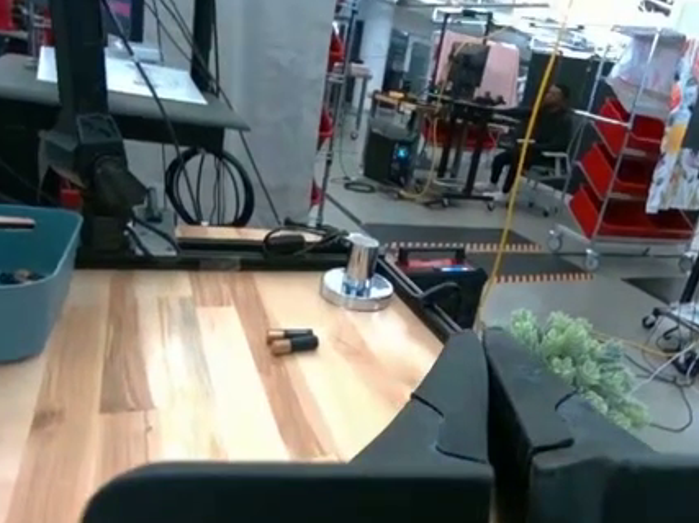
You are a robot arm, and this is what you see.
(1) Work out how far the potted plant at <583, 357> is from the camera's viewpoint. [m] Number only.
Solution: 0.37
(2) What is the depth value of point <382, 281>, in m? Number only.
Solution: 0.74
(3) For point <563, 187> and point <266, 51>, whose distance to the camera is larger?
Solution: point <563, 187>
